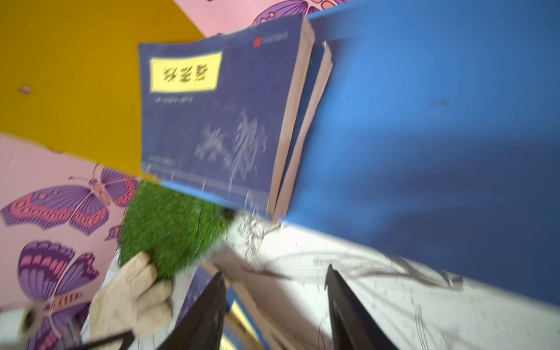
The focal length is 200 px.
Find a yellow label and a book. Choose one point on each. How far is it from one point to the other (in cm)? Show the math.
Yellow label: at (178, 74), depth ≈ 19.9 cm
Book: at (319, 68), depth ≈ 14.7 cm
Difference in the image plane ≈ 13.2 cm
Depth difference = 19.9 - 14.7 = 5.2 cm
Distance = √(difference in the image plane² + depth difference²) = √(13.2² + 5.2²) = 14.2 cm
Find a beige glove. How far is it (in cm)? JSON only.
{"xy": [129, 305], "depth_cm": 38.6}
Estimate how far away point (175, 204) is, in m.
0.41
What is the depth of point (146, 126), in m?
0.22
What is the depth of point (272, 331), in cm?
24.2
